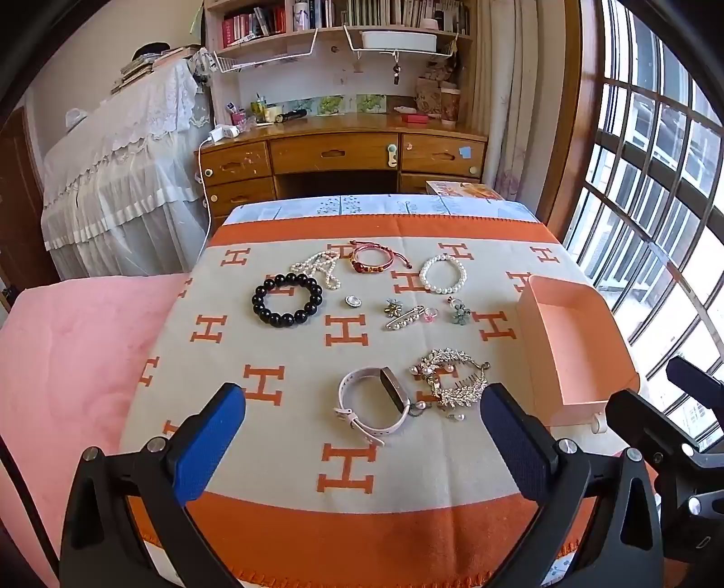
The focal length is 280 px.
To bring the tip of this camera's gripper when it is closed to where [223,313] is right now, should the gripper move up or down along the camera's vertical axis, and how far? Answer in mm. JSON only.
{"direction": "up", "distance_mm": 26}

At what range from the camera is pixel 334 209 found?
0.51m

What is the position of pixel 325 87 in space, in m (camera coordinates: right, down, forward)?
(-0.184, -1.151, 1.116)

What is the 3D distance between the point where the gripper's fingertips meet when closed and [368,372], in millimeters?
135

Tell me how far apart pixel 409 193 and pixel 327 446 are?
1.02m

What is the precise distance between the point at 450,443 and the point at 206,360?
26.9cm

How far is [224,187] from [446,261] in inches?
40.63

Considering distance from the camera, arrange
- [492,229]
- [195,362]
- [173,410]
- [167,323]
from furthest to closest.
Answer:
[492,229], [167,323], [195,362], [173,410]

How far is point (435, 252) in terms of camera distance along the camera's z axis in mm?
405

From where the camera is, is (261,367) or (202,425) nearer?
(202,425)

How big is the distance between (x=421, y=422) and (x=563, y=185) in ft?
2.98

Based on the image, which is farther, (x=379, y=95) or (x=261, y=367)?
(x=379, y=95)

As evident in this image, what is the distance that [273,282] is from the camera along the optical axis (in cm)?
35.4

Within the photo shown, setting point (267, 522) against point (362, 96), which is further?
point (362, 96)

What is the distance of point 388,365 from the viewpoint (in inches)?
10.77

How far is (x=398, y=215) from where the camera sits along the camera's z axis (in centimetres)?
48.4

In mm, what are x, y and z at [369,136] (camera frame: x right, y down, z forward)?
(33, -621, 879)

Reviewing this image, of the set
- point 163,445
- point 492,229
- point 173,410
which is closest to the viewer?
point 163,445

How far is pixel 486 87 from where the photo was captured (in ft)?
2.39

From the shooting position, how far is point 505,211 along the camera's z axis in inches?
20.15

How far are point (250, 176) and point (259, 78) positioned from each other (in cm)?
70.1

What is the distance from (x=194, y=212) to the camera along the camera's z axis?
107.6cm

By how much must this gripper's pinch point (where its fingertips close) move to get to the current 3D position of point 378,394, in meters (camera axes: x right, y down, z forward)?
(0.018, 0.047, 0.122)

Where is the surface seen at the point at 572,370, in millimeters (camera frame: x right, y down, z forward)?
(249, 74, 251)

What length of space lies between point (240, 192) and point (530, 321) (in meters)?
1.14

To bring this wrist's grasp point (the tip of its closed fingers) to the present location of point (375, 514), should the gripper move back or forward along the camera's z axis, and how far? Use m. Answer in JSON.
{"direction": "forward", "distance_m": 0.045}

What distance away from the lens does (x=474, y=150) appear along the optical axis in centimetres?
88.1
